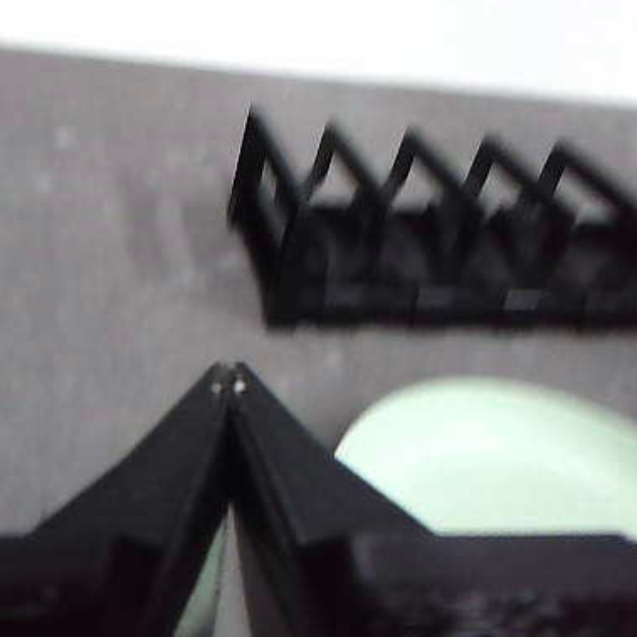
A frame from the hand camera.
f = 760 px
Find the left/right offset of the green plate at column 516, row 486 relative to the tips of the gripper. Centering the tool tip on the green plate at column 516, row 486 calls for a sideways translation of 127 mm to the right.
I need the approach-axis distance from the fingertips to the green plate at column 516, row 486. Along where the gripper points, the separation between its tips and the green plate at column 516, row 486 is 163 mm.
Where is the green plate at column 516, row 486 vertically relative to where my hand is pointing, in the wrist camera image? Aligning the fingers with the green plate at column 516, row 486, as seen in the wrist camera, takes a vertical move of 150 mm down.
